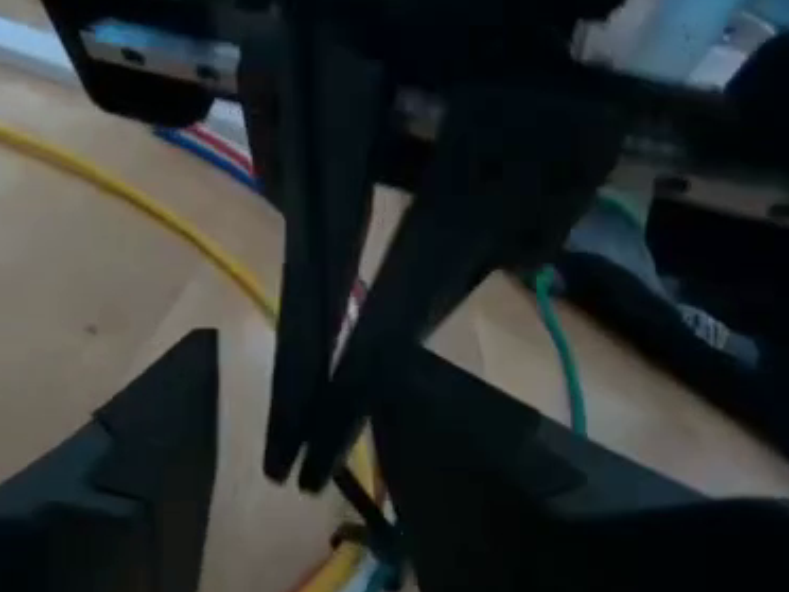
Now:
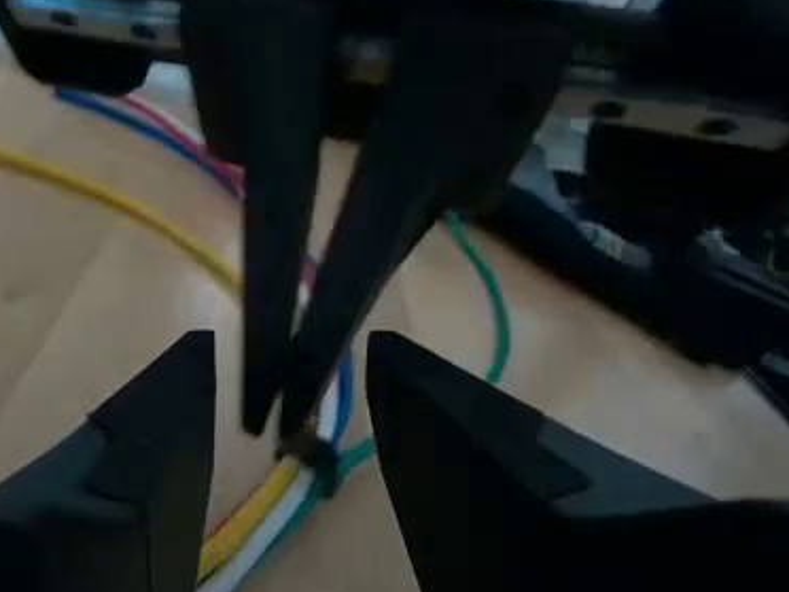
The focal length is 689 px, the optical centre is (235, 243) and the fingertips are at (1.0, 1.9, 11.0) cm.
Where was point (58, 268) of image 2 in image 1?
[138, 304]
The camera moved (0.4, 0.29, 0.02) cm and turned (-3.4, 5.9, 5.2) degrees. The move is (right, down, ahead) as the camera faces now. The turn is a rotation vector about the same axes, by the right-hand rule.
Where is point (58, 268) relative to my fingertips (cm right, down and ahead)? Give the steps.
Same point in image 1: (138, 304)
Lens distortion: small, but the shift is too small to rely on once the turn is undone
Estimated depth ≈ 22.3 cm
Right of the camera = (x - centre x) × depth / focal length = (58 - 235) × 22.3 / 689 = -5.7 cm
Down from the camera = (y - centre y) × depth / focal length = (268 - 243) × 22.3 / 689 = 0.8 cm
Offset = (right, down, depth) - fingertips = (-5.7, 0.8, 22.3) - (1.0, 1.9, 11.0) = (-6.7, -1.1, 11.3) cm
Would closing now pinch that exact spot? no
